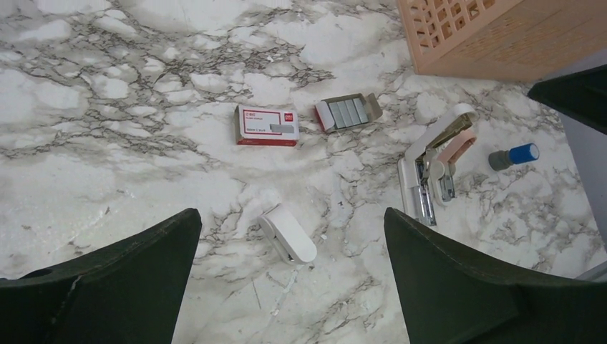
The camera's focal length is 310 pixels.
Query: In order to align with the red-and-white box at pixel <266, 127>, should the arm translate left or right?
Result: left
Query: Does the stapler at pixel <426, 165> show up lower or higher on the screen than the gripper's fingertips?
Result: higher
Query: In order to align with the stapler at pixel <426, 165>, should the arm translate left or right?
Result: right
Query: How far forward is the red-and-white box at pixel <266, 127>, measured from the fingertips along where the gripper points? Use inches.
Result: 6.9
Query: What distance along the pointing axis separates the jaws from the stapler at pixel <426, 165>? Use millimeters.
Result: 182
